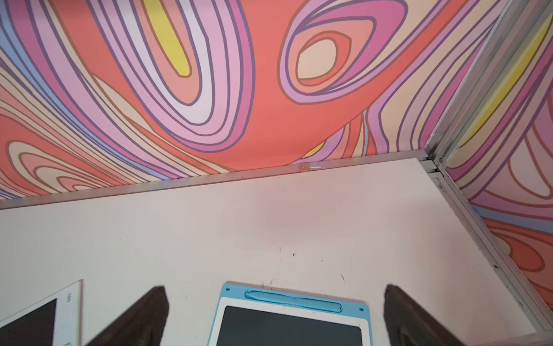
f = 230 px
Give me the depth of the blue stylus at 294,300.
Around 11.7 in.

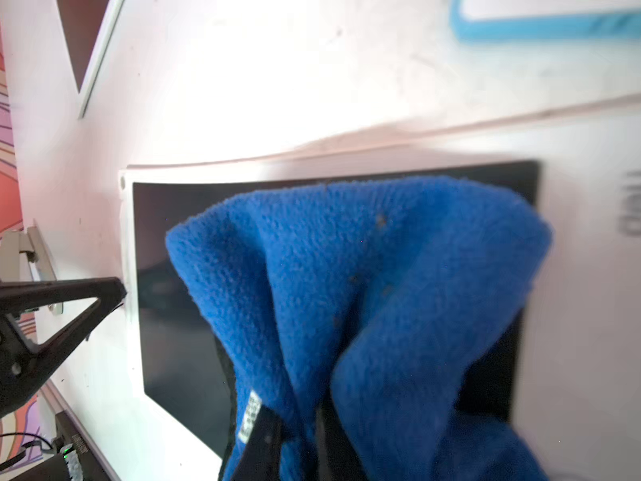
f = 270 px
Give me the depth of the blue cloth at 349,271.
Around 2.8 in.

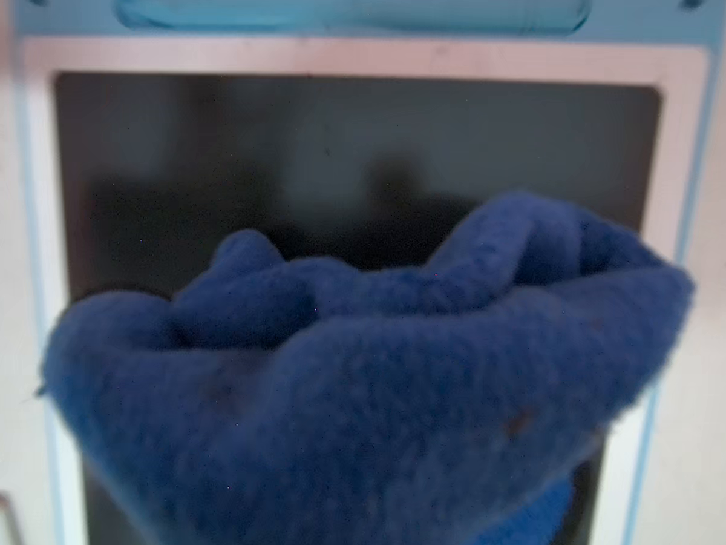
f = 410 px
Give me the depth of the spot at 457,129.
Around 4.6 in.

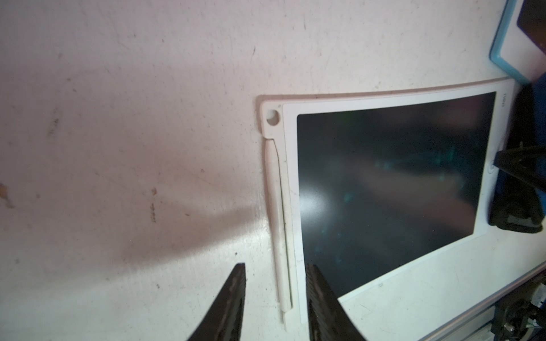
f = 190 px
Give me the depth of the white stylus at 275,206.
Around 4.9 in.

